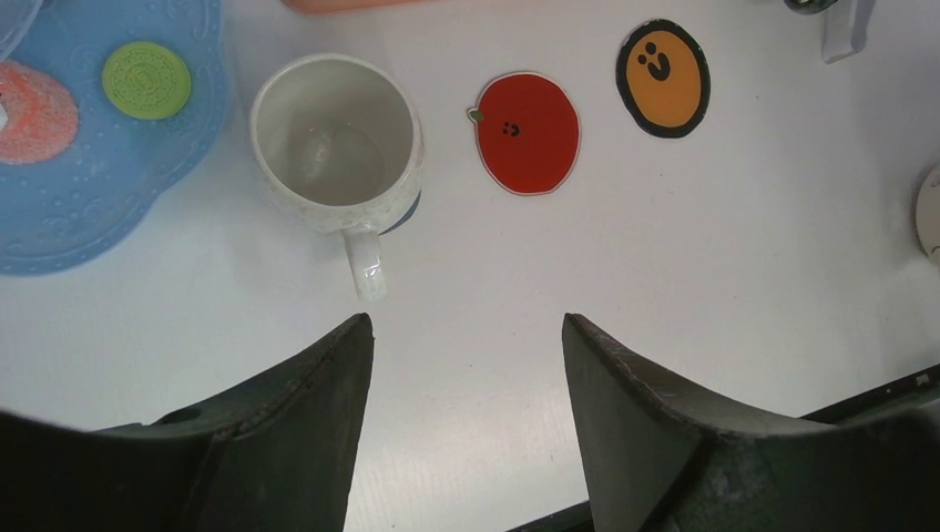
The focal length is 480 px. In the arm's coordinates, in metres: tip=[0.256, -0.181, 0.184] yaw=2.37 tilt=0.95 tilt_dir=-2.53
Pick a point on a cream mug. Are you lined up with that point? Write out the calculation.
Cream mug: pixel (334, 116)
Where the gripper would land if it went straight down: (405, 304)
Offset right in the image ≈ -0.046 m
Offset up in the image ≈ 0.116 m
Image right, in the arm's axes = (cos(yaw), sin(yaw)) = (cos(2.37), sin(2.37)) = (-0.717, 0.697)
Image up, in the arm's axes = (-sin(yaw), cos(yaw)) = (-0.697, -0.717)
Move = offset right × image right + offset up × image up = -0.046 × (-0.717, 0.697) + 0.116 × (-0.697, -0.717) = (-0.048, -0.115) m
New position = tip + move = (0.256, -0.181) + (-0.048, -0.115) = (0.208, -0.296) m
Length of the move = √((-0.048)² + (-0.115)²) = 0.125 m
Lined up (within 0.02 m)? 0.125 ≥ 0.02, so no
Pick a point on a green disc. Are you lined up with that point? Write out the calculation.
Green disc: pixel (145, 77)
Where the gripper would land if it went straight down: (405, 304)
Offset right in the image ≈ -0.152 m
Offset up in the image ≈ 0.134 m
Image right, in the arm's axes = (cos(yaw), sin(yaw)) = (cos(2.37), sin(2.37)) = (-0.717, 0.697)
Image up, in the arm's axes = (-sin(yaw), cos(yaw)) = (-0.697, -0.717)
Move = offset right × image right + offset up × image up = -0.152 × (-0.717, 0.697) + 0.134 × (-0.697, -0.717) = (0.016, -0.202) m
New position = tip + move = (0.256, -0.181) + (0.016, -0.202) = (0.272, -0.383) m
Length of the move = √(0.016² + (-0.202)²) = 0.203 m
Lined up (within 0.02 m)? 0.203 ≥ 0.02, so no
